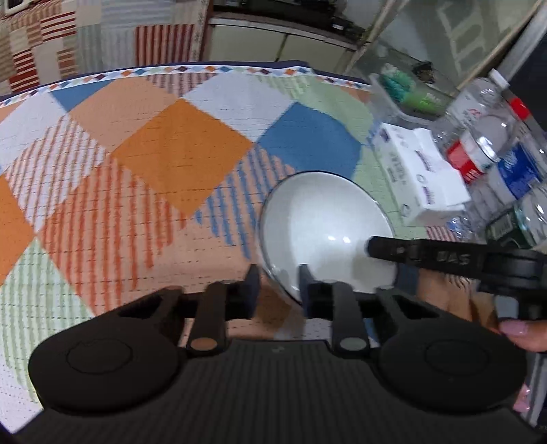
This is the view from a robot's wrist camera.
Along the viewing direction, how far away is the surface at <194, 212>? (Unit: m)
approx. 0.230 m

please estimate depth for the surface at <321, 129>
(Unit: m)
approx. 0.338 m

the camera and the surface at <168, 205> more than 0.44 m apart?
no

How much is the distance from the surface at <297, 46> to the surface at <415, 14>? (Unit: m)
approx. 0.954 m

